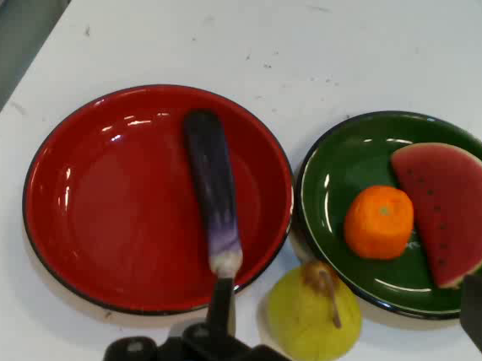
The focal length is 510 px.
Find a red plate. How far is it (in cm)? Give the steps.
Position in the image: (113, 227)
Endpoints: (24, 199), (292, 199)
Span in pixels = 292 − 24 = 268 px
Real span ≈ 23.7 cm
Depth = focal length × real span / span in pixels = 510 × 23.7 / 268 = 45.1 cm
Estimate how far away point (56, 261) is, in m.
0.43
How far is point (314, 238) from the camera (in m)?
0.46
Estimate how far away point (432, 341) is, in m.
0.45
